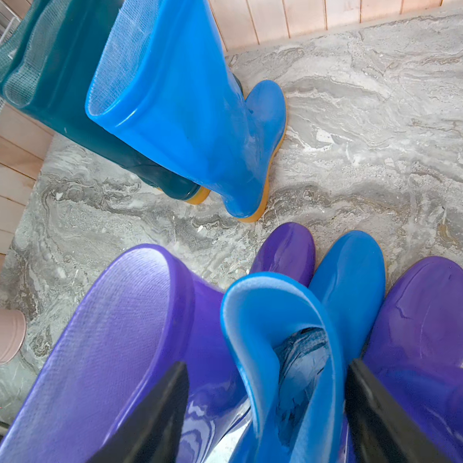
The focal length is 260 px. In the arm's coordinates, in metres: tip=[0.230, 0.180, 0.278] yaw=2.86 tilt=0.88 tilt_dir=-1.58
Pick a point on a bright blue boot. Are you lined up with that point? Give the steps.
Bright blue boot: pixel (166, 98)
Where the gripper would land if lowered vertically: (334, 349)
Offset right in the picture ≈ -0.090 m
Offset up in the picture ≈ 0.171 m
Picture right, in the arm's axes = (cos(yaw), sin(yaw)) = (cos(2.86), sin(2.86)) = (-0.961, 0.278)
Picture up, in the arm's axes = (-sin(yaw), cos(yaw)) = (-0.278, -0.961)
Move = offset right * picture right + offset up * picture up = -0.090 * (-0.961, 0.278) + 0.171 * (-0.278, -0.961) = (0.039, -0.189) m
Target = tip + move = (0.230, 0.180) + (0.039, -0.189) = (0.269, -0.009) m
Distance to move = sqrt(0.039^2 + (-0.189)^2) = 0.193 m
Lined up (within 0.02 m)? 0.193 >= 0.02, so no
